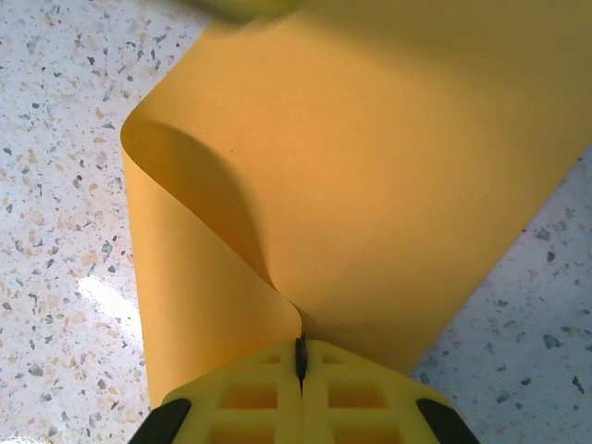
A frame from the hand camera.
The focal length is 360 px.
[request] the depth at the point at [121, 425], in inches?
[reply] 4.0 in
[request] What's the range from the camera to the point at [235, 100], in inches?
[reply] 3.9 in
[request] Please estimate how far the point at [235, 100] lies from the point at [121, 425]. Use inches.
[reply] 3.8 in
